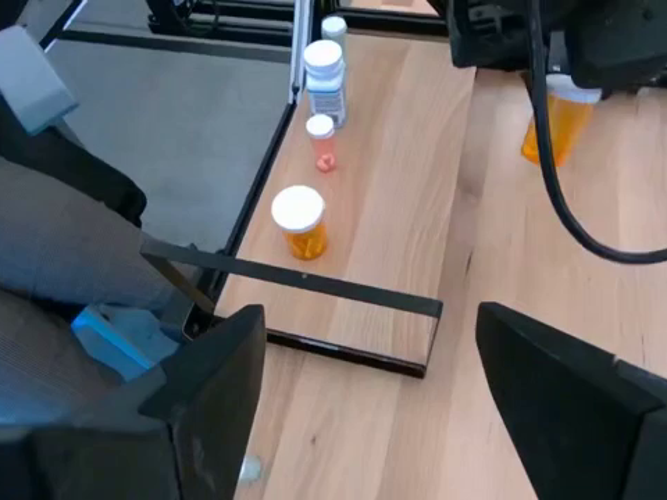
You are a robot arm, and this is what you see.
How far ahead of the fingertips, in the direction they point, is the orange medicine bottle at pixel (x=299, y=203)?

27.7cm.

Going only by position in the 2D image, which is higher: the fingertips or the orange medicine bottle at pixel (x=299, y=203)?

The orange medicine bottle at pixel (x=299, y=203).

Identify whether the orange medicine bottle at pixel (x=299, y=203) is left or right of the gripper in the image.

Left.

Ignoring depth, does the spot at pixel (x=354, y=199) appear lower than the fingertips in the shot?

No.

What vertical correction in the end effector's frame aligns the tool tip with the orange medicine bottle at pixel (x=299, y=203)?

Down: 4.8cm.

